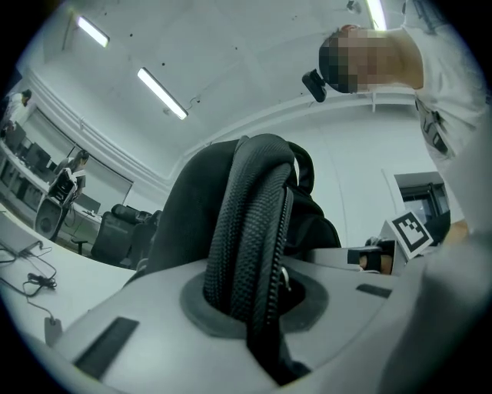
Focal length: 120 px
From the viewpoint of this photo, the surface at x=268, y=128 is two hundred centimetres away.
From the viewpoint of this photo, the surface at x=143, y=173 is two hundred six centimetres away.
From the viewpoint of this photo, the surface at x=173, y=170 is two hundred thirty-nine centimetres away.
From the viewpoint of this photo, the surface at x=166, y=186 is two hundred fifty centimetres away.
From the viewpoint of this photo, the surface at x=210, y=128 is two hundred thirty-two centimetres away.
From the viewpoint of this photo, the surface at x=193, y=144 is two hundred fifty-seven centimetres away.
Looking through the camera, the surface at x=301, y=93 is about one hundred forty-five centimetres away.
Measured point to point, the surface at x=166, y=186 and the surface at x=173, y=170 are forty-five centimetres apart.
